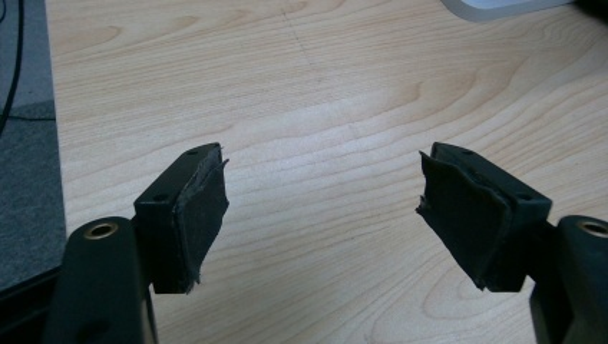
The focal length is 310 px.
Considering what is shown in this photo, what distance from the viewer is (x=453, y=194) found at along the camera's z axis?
0.090 metres

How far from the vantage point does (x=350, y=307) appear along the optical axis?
147 millimetres

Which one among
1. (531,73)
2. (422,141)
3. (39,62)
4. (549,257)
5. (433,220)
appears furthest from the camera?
(39,62)

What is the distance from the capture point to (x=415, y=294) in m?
0.154

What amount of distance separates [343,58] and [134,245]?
0.193 m

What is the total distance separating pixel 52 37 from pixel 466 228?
247mm

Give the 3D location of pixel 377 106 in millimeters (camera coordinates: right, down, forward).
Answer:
(48, -43, 204)

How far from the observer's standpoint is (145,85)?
0.185 meters

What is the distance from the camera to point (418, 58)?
0.232 m

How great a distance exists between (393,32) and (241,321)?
0.225m

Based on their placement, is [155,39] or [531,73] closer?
[155,39]

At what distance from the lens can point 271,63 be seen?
0.681ft

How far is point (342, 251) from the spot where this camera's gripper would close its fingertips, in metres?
0.069

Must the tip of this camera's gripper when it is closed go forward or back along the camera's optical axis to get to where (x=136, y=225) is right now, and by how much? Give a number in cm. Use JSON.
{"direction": "back", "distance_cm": 3.5}

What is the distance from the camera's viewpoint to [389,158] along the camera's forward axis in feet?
0.615

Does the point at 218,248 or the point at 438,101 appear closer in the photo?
the point at 218,248

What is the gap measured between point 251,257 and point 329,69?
0.135 meters

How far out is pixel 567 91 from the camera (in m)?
0.240

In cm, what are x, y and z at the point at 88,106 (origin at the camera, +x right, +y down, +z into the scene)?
(-12.1, -3.7, 17.3)

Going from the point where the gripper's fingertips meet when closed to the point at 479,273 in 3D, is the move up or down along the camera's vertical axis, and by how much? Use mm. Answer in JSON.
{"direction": "down", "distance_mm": 31}

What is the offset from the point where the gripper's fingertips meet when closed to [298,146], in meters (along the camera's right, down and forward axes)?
(-0.008, -0.010, 0.074)

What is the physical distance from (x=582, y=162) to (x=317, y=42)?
0.655 feet

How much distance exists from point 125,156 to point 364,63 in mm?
164

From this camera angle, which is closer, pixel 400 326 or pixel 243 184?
pixel 400 326

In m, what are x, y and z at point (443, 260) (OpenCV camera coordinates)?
(0.074, 0.046, 0.164)

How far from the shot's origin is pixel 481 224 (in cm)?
7.9

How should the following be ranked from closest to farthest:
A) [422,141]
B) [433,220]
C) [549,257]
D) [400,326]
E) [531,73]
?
[549,257] → [433,220] → [400,326] → [422,141] → [531,73]
